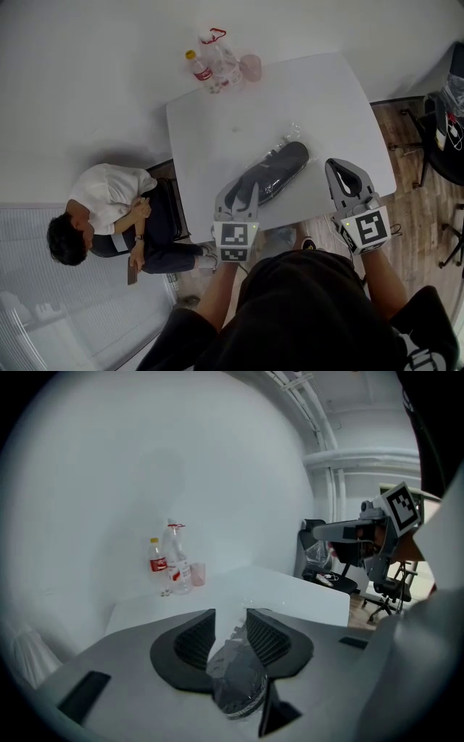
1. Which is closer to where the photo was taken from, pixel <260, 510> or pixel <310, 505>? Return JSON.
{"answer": "pixel <260, 510>"}
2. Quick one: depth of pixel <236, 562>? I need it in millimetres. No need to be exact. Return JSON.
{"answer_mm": 682}
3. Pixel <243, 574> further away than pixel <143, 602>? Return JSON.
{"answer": true}
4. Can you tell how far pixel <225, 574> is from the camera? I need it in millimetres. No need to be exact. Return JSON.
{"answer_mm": 617}
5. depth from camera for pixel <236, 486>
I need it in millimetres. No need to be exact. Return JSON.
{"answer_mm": 560}
